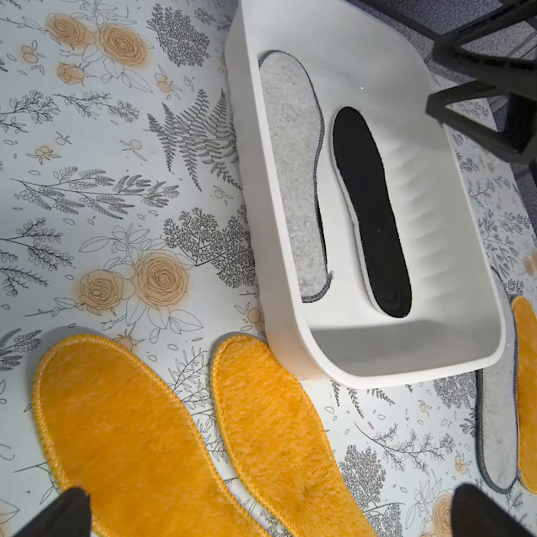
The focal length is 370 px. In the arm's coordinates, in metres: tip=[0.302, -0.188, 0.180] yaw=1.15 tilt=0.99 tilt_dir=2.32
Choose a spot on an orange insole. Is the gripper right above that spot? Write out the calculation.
Orange insole: at (118, 432)
Going straight down, the gripper lands at: (132, 479)
Gap right in the picture ≈ -0.011 m
Gap up in the picture ≈ 0.024 m
Picture right, in the arm's axes = (cos(yaw), sin(yaw)) = (cos(1.15), sin(1.15)) = (0.408, 0.913)
Picture up, in the arm's axes = (-sin(yaw), cos(yaw)) = (-0.913, 0.408)
Move = gap right × picture right + gap up × picture up = -0.011 × (0.408, 0.913) + 0.024 × (-0.913, 0.408) = (-0.026, 0.000) m
New position = tip + move = (0.302, -0.188) + (-0.026, 0.000) = (0.276, -0.188) m
Length of the move = √((-0.026)² + 0.000²) = 0.026 m
Lined up (within 0.02 m)? 0.026 ≥ 0.02, so no
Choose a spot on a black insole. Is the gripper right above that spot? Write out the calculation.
Black insole: at (357, 159)
Going straight down, the gripper lands at: (132, 479)
Gap right in the picture ≈ 0.195 m
Gap up in the picture ≈ 0.296 m
Picture right, in the arm's axes = (cos(yaw), sin(yaw)) = (cos(1.15), sin(1.15)) = (0.408, 0.913)
Picture up, in the arm's axes = (-sin(yaw), cos(yaw)) = (-0.913, 0.408)
Move = gap right × picture right + gap up × picture up = 0.195 × (0.408, 0.913) + 0.296 × (-0.913, 0.408) = (-0.191, 0.299) m
New position = tip + move = (0.302, -0.188) + (-0.191, 0.299) = (0.111, 0.111) m
Length of the move = √((-0.191)² + 0.299²) = 0.355 m
Lined up (within 0.02 m)? 0.355 ≥ 0.02, so no
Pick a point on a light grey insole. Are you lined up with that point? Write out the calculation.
Light grey insole: at (291, 103)
Going straight down, the gripper lands at: (132, 479)
Gap right in the picture ≈ 0.105 m
Gap up in the picture ≈ 0.314 m
Picture right, in the arm's axes = (cos(yaw), sin(yaw)) = (cos(1.15), sin(1.15)) = (0.408, 0.913)
Picture up, in the arm's axes = (-sin(yaw), cos(yaw)) = (-0.913, 0.408)
Move = gap right × picture right + gap up × picture up = 0.105 × (0.408, 0.913) + 0.314 × (-0.913, 0.408) = (-0.244, 0.224) m
New position = tip + move = (0.302, -0.188) + (-0.244, 0.224) = (0.058, 0.036) m
Length of the move = √((-0.244)² + 0.224²) = 0.331 m
Lined up (within 0.02 m)? 0.331 ≥ 0.02, so no
